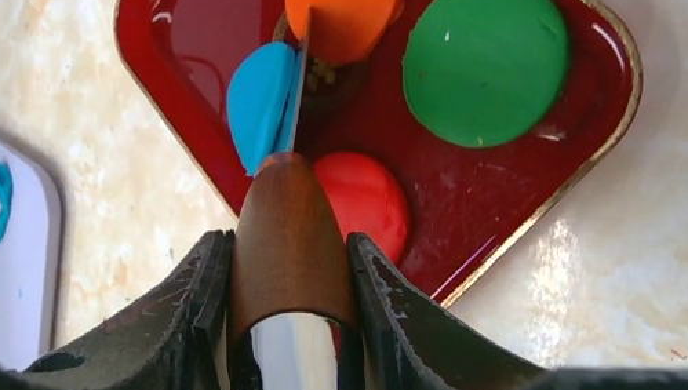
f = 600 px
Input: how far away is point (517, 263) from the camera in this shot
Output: The depth of point (517, 263) is 22.7cm.
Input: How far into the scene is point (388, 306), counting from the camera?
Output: The depth of point (388, 306) is 9.7cm.
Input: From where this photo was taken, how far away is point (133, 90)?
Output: Point (133, 90) appears at a camera distance of 35.4cm.
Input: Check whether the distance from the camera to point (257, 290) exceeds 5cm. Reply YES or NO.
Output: YES
